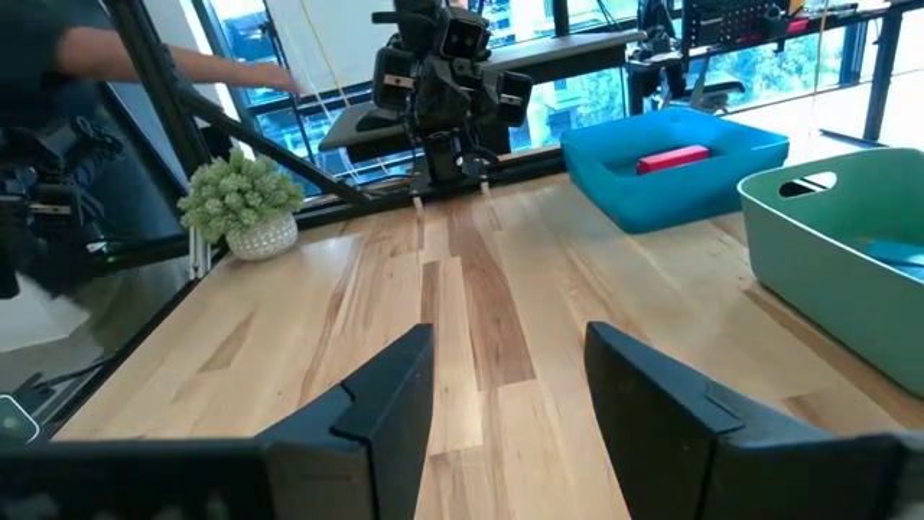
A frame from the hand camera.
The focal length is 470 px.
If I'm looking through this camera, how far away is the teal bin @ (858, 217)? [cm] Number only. 38.7
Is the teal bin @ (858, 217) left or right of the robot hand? right
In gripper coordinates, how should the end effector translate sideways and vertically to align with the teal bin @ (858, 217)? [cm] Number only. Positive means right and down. [31.2, 4.6]
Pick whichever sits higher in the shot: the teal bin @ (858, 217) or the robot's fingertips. the teal bin @ (858, 217)
